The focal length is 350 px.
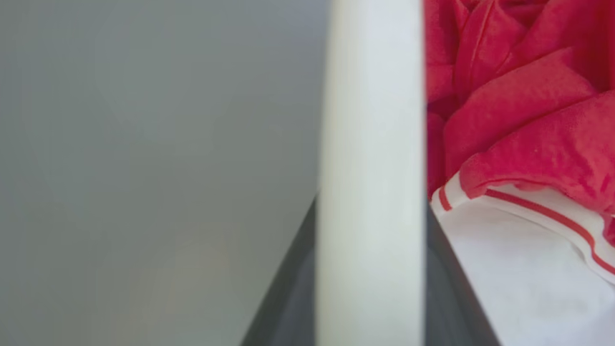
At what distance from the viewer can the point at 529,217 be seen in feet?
0.47

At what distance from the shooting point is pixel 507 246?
0.473 feet

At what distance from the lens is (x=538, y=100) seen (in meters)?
0.12

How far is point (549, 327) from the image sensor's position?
0.14 metres

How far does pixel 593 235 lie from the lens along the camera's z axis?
13.1 cm

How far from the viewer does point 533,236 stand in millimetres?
142

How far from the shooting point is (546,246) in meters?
0.14

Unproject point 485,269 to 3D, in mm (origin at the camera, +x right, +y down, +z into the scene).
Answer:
(77, 42, 145)

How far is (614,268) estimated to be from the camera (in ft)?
0.44

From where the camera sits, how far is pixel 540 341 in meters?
0.14
